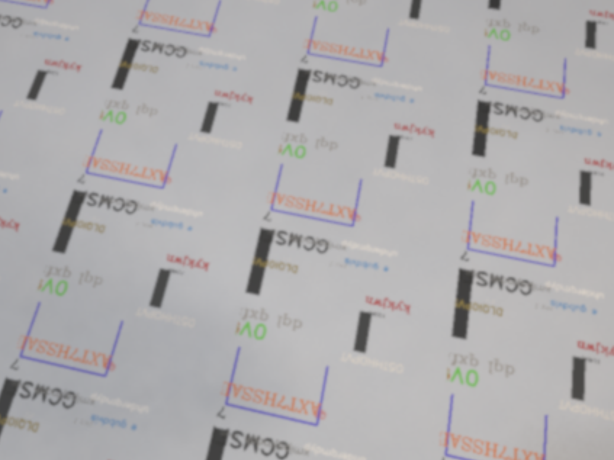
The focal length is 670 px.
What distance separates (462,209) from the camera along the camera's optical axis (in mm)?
184

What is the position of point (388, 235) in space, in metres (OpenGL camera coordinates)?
(0.021, -0.002, -0.179)

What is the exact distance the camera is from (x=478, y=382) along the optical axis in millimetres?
166

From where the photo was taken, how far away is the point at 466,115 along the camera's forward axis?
0.642 feet

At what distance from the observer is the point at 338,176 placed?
0.608 feet

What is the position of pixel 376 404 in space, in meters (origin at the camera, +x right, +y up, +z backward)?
(0.016, -0.042, -0.162)

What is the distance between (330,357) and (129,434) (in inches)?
2.03

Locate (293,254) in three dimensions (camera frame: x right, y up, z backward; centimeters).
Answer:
(-0.4, -0.6, -17.5)

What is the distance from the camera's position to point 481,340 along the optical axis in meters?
0.170

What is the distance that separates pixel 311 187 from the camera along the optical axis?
0.183 m

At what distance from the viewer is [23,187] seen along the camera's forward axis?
0.582 ft

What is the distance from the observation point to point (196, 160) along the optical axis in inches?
7.25

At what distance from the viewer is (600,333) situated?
173 mm
